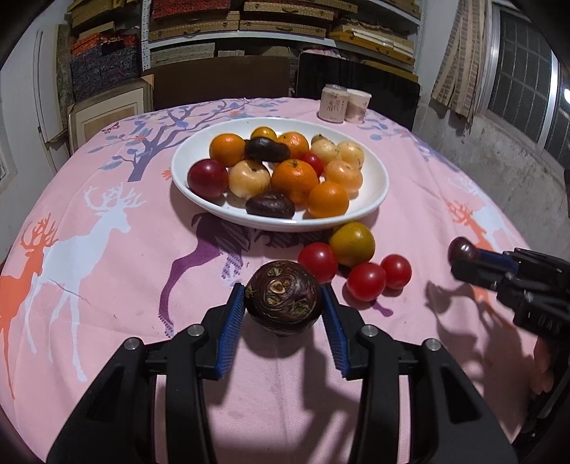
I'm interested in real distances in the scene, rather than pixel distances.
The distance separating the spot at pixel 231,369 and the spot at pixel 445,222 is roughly 27.9 centimetres.
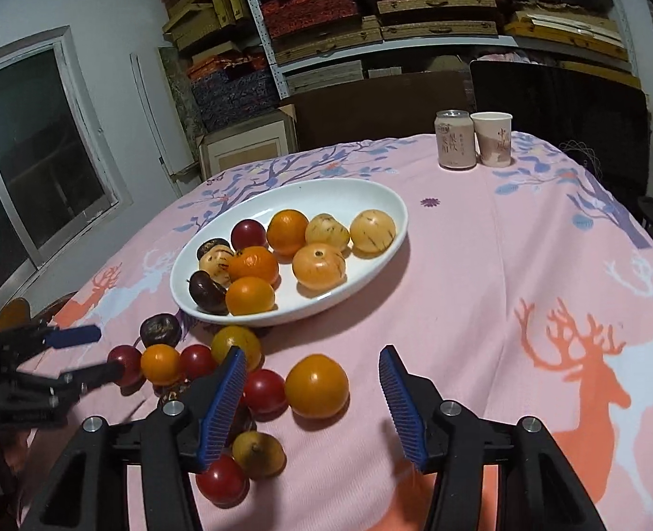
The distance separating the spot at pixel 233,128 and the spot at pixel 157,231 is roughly 116.8 centimetres.
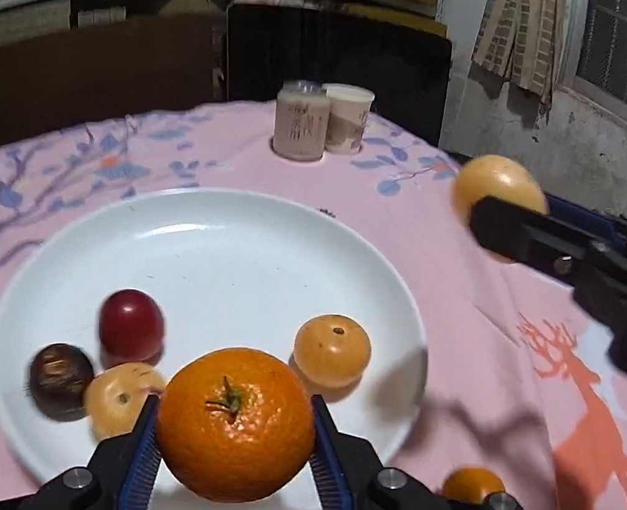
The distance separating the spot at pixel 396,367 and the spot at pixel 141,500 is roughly 16.9 centimetres.
